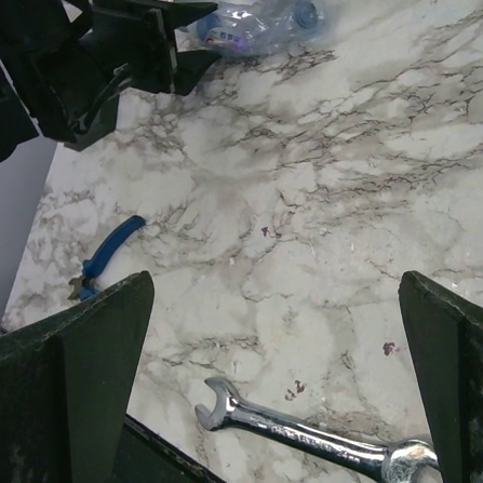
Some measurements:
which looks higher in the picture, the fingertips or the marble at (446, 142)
the marble at (446, 142)

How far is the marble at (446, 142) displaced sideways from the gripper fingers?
11.8 centimetres right

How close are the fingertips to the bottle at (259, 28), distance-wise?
37.6 centimetres

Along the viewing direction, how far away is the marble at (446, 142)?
30.0 centimetres

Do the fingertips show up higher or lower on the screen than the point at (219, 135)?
lower

